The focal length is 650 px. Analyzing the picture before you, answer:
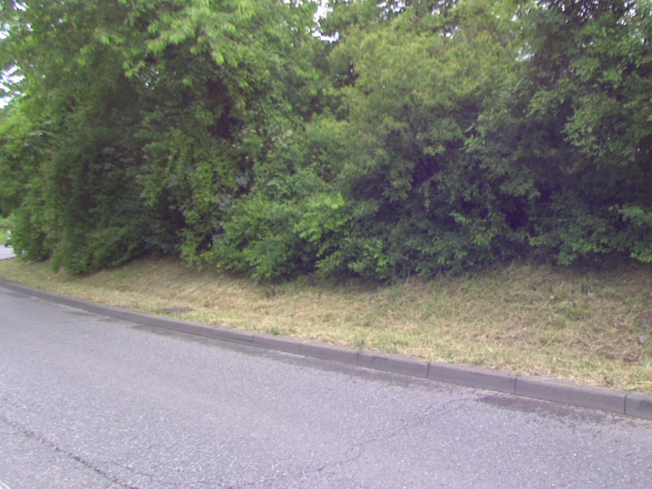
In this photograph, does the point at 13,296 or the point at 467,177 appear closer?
the point at 467,177

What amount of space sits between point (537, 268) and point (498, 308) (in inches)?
33.6

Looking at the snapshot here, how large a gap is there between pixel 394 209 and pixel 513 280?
302 centimetres

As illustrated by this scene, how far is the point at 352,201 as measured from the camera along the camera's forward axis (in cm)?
1099

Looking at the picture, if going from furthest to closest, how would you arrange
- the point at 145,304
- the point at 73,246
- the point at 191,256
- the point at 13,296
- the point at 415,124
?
1. the point at 73,246
2. the point at 13,296
3. the point at 191,256
4. the point at 145,304
5. the point at 415,124

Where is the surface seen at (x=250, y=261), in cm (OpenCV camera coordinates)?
(-137, 30, 1242)

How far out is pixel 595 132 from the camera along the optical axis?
7.14 metres

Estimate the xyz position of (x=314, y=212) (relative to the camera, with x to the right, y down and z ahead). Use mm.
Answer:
(-176, -520, 11145)

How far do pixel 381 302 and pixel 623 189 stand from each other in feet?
12.2

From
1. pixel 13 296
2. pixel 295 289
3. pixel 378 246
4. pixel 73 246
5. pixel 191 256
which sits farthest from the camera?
pixel 73 246

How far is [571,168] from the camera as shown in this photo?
307 inches

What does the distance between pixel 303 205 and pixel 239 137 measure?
285 cm

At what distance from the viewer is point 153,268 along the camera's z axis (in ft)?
55.9

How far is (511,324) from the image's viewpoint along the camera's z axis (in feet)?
25.1

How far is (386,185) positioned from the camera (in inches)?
423

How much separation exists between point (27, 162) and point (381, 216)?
1528 cm

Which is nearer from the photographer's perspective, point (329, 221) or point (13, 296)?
point (329, 221)

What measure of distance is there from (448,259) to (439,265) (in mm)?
331

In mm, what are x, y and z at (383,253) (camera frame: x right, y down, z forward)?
(886, 144, 9915)

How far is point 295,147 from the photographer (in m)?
13.0

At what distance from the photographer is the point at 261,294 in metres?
12.0

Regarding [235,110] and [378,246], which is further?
[235,110]

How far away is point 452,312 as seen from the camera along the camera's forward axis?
843 cm
